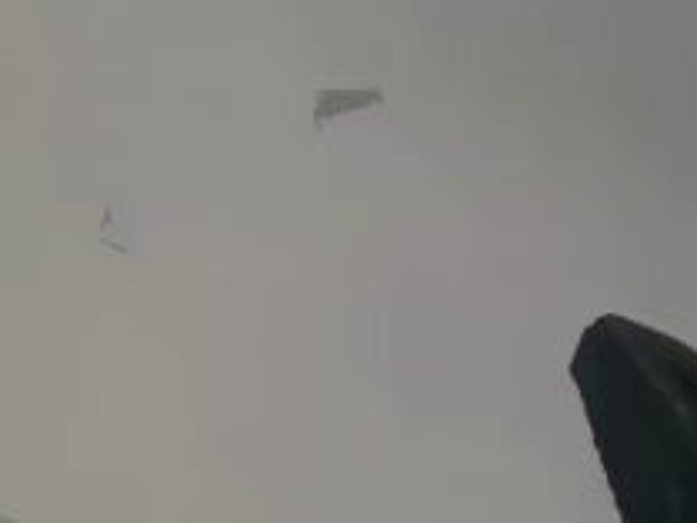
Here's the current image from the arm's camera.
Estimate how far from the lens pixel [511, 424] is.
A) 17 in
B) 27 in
A
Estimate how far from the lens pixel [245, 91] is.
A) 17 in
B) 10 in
A
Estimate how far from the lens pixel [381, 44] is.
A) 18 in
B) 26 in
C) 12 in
A
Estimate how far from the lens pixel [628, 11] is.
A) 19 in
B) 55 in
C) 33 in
A
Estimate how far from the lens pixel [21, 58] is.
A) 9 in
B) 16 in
B
